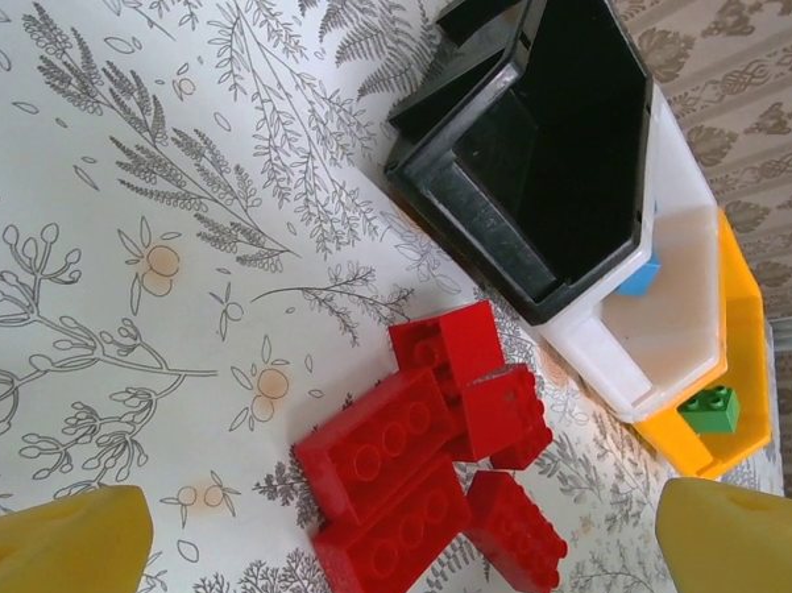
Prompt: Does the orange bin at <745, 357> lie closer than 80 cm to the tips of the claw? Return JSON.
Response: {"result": true}

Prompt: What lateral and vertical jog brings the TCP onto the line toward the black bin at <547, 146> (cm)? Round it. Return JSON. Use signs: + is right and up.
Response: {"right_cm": 10, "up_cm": 2}

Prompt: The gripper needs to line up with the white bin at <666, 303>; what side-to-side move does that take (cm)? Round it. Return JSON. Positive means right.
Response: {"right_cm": 19}

